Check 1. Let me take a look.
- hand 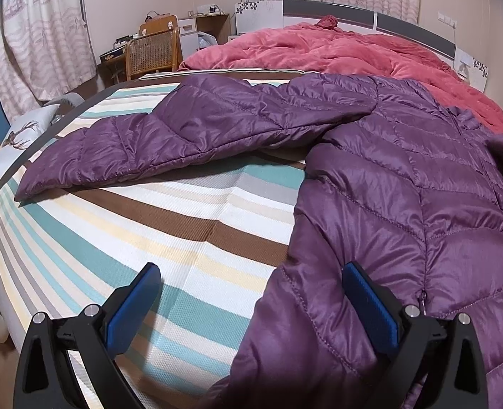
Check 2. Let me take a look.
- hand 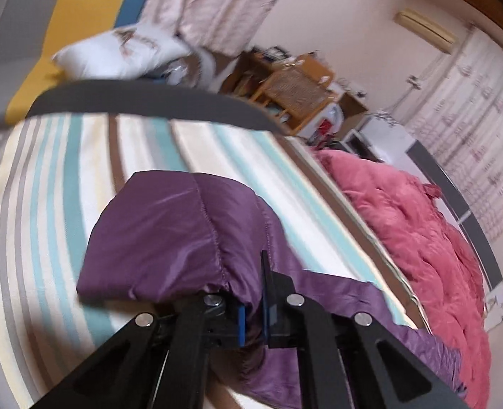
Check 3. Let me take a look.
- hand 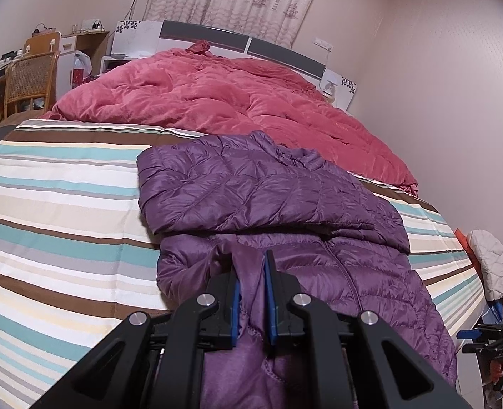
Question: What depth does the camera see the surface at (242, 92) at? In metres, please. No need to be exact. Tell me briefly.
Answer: Somewhere near 0.81 meters.

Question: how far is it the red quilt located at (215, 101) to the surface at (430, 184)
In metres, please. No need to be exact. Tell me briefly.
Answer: Estimated: 1.77 meters.

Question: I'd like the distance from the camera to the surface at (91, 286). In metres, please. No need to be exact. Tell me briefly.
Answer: 0.17 meters from the camera.

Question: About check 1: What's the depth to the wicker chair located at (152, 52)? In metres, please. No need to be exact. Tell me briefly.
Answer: 0.99 meters, roughly.

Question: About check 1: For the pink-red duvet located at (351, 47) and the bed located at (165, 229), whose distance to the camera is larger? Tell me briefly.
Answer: the pink-red duvet

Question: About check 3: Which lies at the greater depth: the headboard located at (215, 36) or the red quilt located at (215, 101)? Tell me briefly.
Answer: The headboard.

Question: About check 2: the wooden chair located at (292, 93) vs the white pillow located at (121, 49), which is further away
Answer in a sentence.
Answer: The farther one is the wooden chair.

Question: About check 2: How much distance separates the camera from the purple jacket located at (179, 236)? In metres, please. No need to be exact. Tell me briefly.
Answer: 0.10 meters.

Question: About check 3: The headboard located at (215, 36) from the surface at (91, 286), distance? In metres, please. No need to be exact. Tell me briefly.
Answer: Roughly 2.37 meters.

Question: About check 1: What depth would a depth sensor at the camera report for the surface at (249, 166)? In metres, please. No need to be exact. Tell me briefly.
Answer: Roughly 0.17 meters.

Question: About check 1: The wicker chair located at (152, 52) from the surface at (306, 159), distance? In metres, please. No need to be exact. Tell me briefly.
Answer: Roughly 1.36 meters in a straight line.

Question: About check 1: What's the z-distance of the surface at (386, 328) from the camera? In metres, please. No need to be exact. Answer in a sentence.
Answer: I'd say 0.06 meters.

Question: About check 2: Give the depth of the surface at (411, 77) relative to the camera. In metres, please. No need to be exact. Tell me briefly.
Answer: Approximately 1.62 meters.

